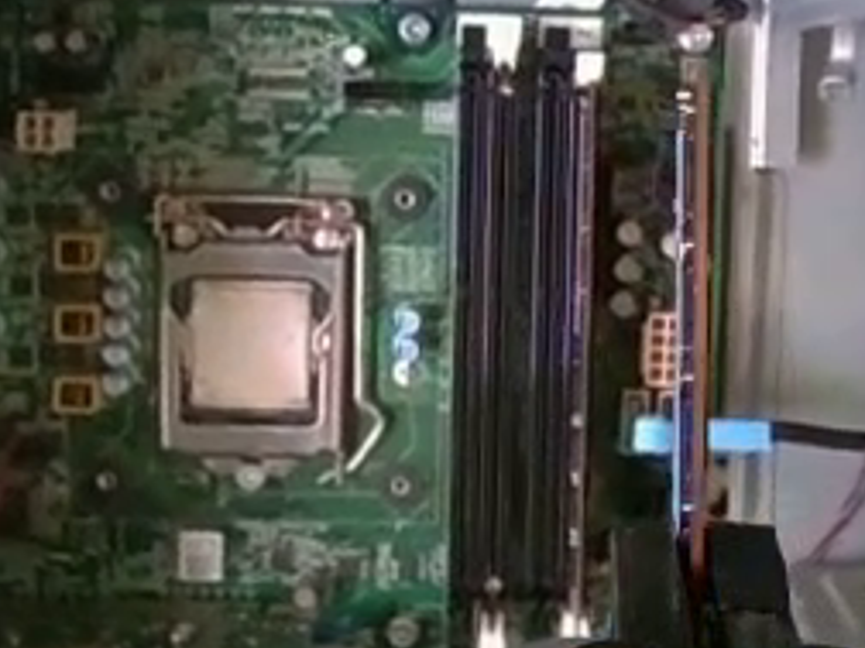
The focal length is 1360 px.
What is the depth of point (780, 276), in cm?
37.2
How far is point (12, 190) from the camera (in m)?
0.343
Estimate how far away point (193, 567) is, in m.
0.352
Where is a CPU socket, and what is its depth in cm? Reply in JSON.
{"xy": [259, 382], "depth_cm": 34.5}
